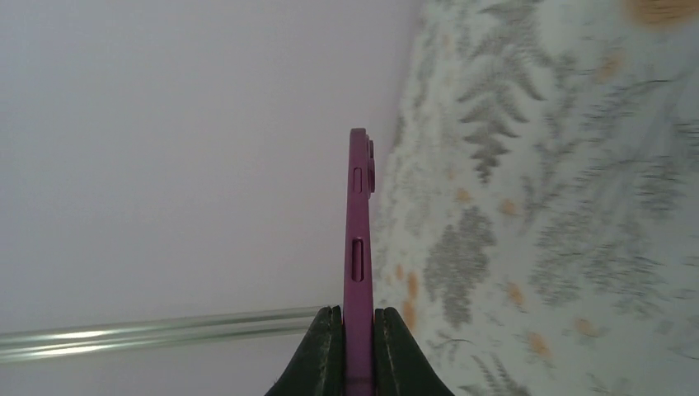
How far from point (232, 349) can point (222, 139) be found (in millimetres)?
331

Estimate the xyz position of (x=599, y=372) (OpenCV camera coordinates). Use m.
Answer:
(0.135, 0.095, 0.192)

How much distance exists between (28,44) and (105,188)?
0.159m

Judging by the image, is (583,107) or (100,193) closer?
(583,107)

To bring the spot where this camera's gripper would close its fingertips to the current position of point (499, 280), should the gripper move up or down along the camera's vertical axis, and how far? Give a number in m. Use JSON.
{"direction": "down", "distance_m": 0.028}

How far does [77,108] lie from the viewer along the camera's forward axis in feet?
1.196

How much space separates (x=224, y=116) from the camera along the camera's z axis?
0.405 m

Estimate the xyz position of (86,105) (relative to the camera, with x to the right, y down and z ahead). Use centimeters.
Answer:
(-27.3, -9.5, 36.5)

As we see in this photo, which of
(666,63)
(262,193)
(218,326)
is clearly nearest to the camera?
(666,63)

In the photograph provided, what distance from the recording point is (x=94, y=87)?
0.358 meters

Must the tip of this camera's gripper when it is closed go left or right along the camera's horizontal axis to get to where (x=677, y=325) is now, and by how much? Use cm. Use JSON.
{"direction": "right", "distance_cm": 14.4}

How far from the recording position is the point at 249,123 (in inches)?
16.39

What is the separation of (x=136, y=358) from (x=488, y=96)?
57.3 cm

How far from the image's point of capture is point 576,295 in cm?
20.6

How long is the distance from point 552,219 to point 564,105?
70 millimetres

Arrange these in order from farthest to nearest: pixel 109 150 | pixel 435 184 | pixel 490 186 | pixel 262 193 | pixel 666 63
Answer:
pixel 262 193, pixel 109 150, pixel 435 184, pixel 490 186, pixel 666 63

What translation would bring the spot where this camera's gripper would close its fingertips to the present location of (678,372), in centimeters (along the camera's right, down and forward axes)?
(14.4, 4.3, 6.2)

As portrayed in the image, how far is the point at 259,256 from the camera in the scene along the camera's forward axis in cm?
52.4

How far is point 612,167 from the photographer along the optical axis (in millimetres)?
186

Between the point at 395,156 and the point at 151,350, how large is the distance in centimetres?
45.6

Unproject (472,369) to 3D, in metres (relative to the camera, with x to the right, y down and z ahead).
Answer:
(0.103, 0.146, 0.300)

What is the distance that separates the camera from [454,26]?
0.328m

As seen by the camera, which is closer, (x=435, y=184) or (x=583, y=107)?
(x=583, y=107)

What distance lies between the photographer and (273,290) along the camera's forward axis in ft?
1.866

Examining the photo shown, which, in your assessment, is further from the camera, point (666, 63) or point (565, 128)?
point (565, 128)

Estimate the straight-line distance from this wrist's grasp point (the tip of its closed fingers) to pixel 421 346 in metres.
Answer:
0.328

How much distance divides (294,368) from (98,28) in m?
0.402
